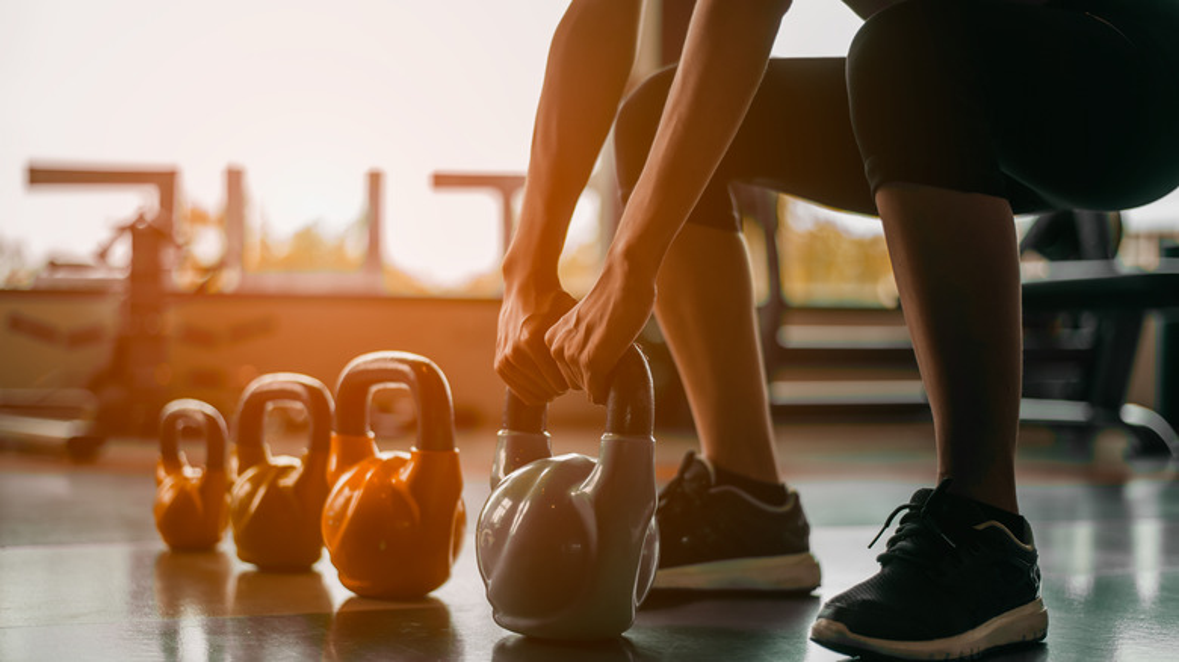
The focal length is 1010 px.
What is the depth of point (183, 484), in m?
1.305
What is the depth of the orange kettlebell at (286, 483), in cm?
117.6
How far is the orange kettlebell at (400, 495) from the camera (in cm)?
100.8
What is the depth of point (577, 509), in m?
0.800
